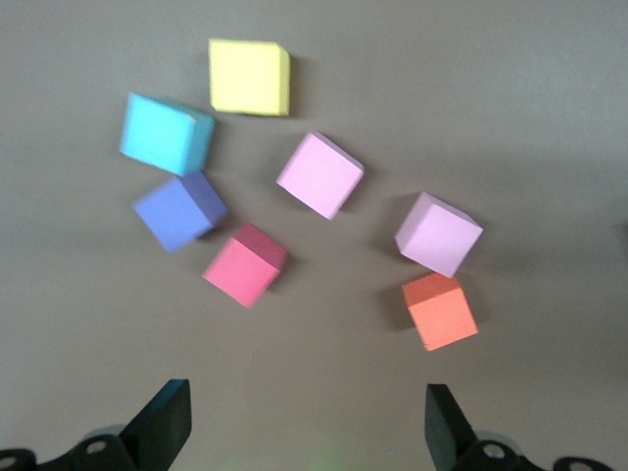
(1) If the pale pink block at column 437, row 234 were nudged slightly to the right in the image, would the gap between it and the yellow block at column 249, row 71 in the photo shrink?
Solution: No
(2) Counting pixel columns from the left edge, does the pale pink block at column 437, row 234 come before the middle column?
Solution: No
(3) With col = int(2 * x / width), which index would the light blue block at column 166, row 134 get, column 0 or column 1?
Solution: Column 0
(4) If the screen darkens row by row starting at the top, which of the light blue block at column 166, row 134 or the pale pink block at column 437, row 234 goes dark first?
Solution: The light blue block
